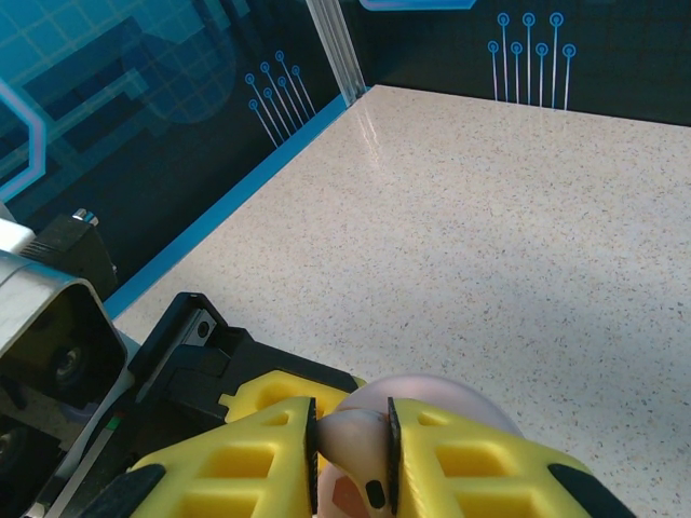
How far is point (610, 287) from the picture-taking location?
41.7 cm

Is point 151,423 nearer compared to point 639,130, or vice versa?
point 151,423

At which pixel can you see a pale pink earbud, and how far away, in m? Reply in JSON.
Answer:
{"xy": [354, 437], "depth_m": 0.084}

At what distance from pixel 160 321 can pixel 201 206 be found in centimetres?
66.4

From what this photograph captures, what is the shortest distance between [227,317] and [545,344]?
388 millimetres

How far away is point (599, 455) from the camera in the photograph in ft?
1.091

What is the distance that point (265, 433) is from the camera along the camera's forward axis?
0.237 ft

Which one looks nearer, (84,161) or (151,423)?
(151,423)

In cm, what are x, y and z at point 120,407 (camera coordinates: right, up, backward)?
(-6.8, -4.3, -12.6)

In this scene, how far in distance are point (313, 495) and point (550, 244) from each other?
0.462 m

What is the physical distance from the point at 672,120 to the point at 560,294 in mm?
296

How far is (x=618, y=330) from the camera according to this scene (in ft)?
1.275

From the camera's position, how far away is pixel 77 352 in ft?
0.283

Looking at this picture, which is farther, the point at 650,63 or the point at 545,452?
the point at 650,63

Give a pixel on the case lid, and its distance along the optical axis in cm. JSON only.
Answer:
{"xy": [459, 394], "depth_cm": 9.8}

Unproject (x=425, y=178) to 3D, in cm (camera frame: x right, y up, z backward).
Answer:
(11.4, 12.3, -61.3)

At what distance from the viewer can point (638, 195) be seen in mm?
474

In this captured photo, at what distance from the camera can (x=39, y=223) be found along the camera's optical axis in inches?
23.70

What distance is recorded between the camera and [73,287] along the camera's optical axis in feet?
0.261
